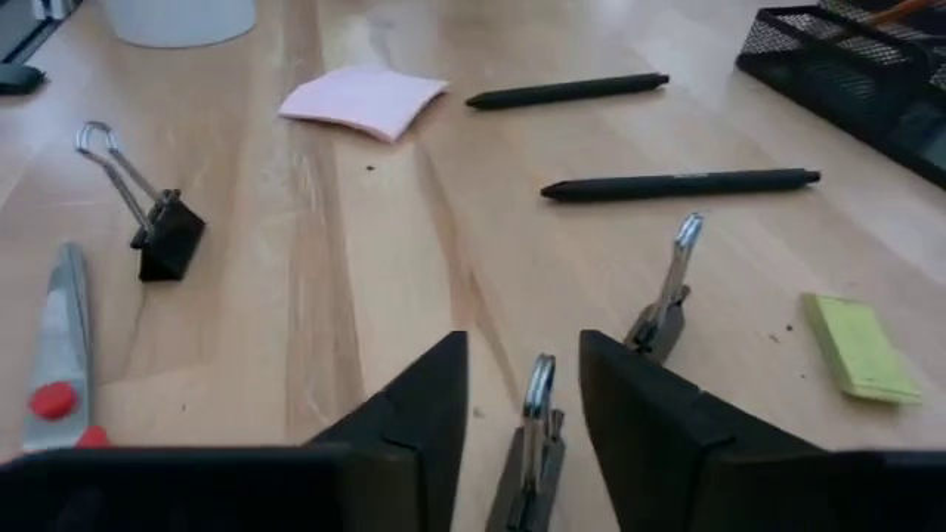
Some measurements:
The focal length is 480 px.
1. Loading items starting from the right side of the image, is the scissors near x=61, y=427 loaded after or before the black binder clip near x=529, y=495?
A) before B) after
B) after
2. To push the scissors aside, should the gripper travel along the right or left part of the frame?
A) right B) left
B) left
